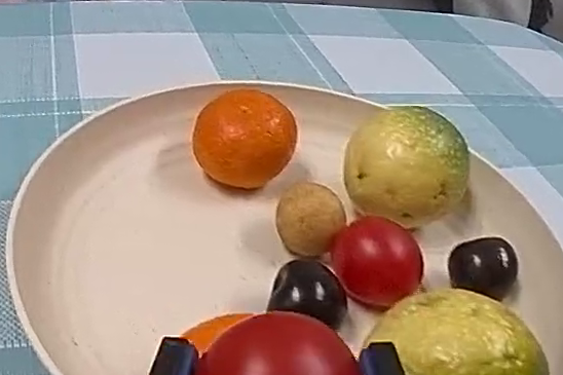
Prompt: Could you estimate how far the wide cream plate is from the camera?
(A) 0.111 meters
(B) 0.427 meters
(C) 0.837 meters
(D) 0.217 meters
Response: D

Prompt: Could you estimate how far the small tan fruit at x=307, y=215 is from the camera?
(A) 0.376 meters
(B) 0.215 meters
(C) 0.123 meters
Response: B

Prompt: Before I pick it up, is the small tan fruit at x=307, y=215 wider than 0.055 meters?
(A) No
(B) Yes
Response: A

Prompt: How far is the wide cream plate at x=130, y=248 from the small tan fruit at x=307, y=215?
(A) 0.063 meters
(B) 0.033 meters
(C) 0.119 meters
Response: A

